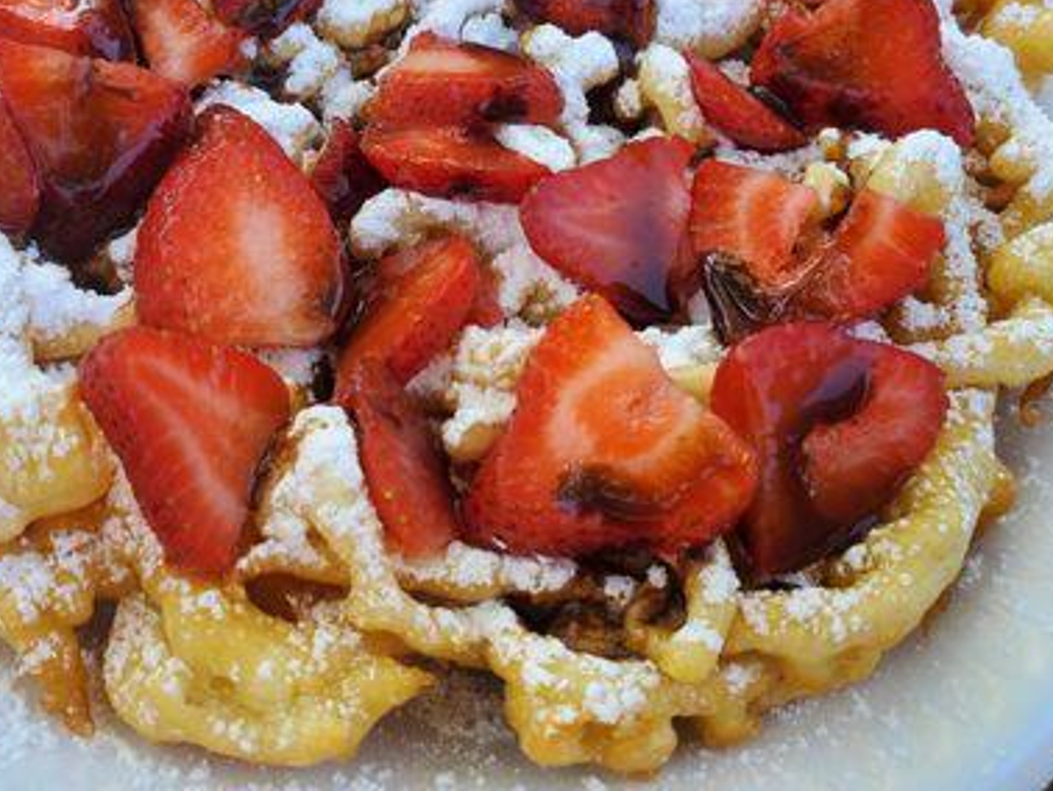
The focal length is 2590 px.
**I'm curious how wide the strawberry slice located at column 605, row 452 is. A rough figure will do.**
Something like 3 cm.

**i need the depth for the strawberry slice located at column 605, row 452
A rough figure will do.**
34 cm from the camera.

